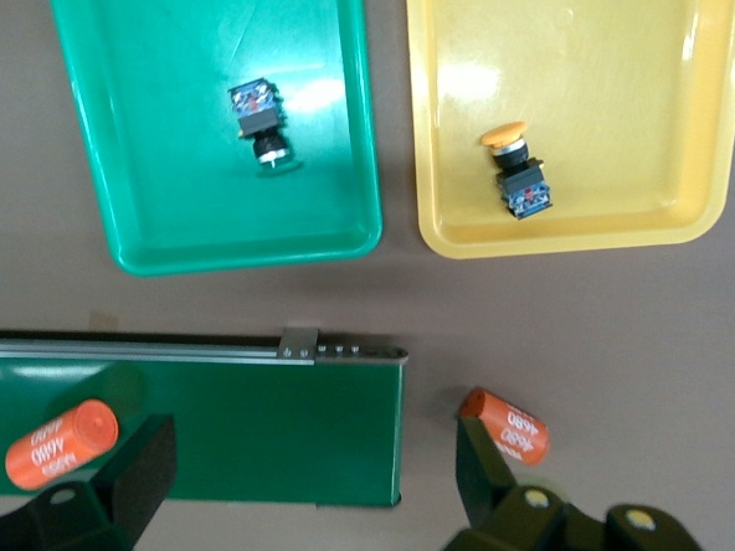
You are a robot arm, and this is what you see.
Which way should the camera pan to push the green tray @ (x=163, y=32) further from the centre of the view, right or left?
right

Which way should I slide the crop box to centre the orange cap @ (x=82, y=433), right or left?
left

